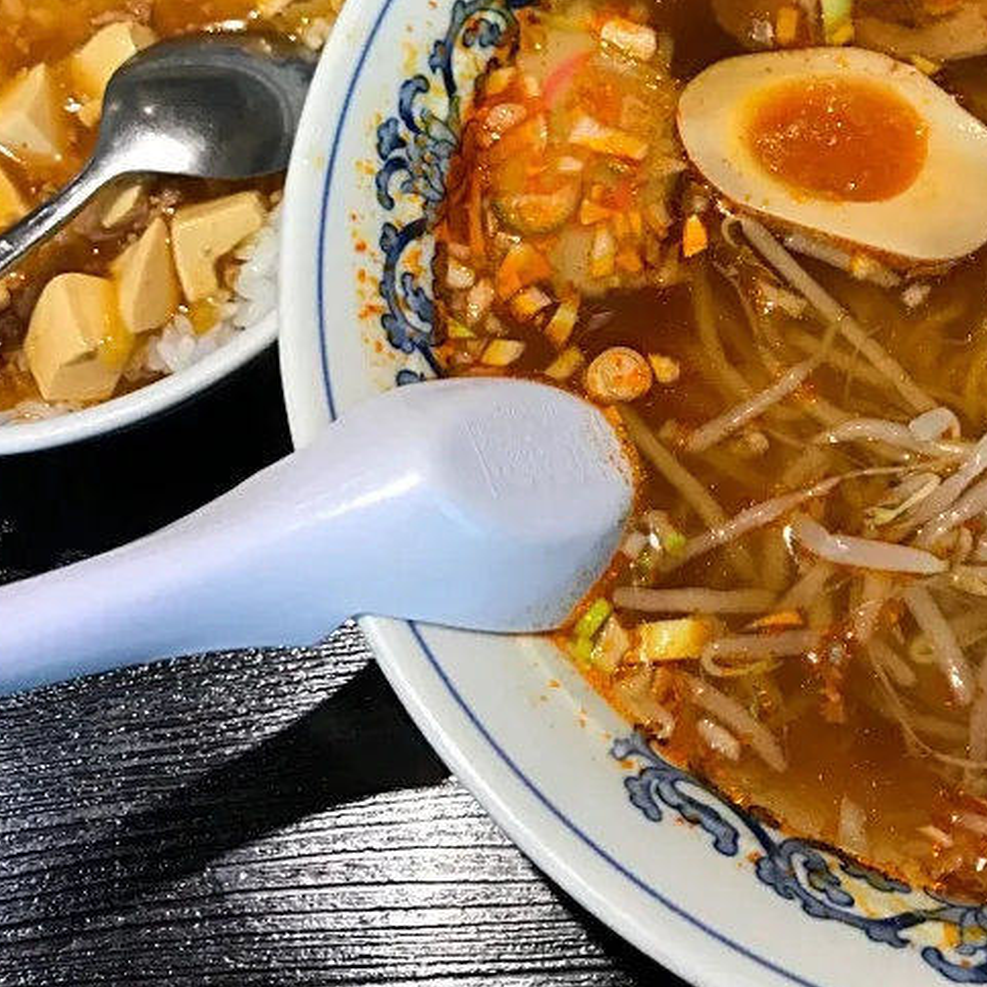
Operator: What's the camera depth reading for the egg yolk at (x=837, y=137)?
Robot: Approximately 0.337m.
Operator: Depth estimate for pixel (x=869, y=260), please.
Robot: Approximately 0.330m.
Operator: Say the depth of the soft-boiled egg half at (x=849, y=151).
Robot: Approximately 0.335m.
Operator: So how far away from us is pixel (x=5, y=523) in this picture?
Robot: Approximately 0.348m.
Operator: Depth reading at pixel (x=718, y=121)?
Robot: Approximately 0.336m.
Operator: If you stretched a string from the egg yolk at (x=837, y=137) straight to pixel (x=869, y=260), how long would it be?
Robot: Approximately 0.023m.
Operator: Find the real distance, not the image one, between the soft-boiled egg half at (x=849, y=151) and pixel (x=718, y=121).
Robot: Approximately 0.023m.
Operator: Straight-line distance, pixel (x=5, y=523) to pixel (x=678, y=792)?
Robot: Approximately 0.134m.
